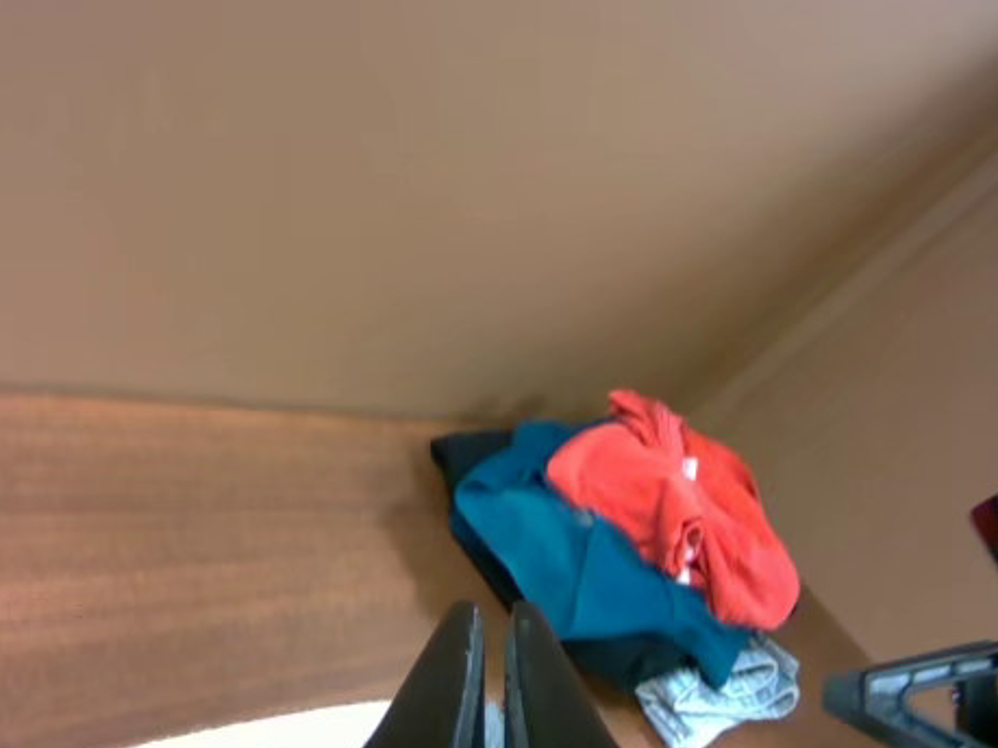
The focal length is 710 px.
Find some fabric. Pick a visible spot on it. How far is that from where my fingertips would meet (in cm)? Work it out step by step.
Where the fingertips would meet: pixel (494, 636), depth ≈ 9.5 cm
Fabric: pixel (638, 470), depth ≈ 52.7 cm
Forward = object depth − fingertip depth = 52.7 − 9.5 = 43.2 cm
Right of the fingertips ≈ 10.3 cm
Down from the fingertips ≈ 2.9 cm
Straight-line distance = √(forward² + right² + down²) = √(43.2² + 10.3² + 2.9²) = 44.5 cm
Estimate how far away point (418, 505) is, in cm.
56.0
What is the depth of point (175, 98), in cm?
34.5
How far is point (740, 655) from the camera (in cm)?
54.2
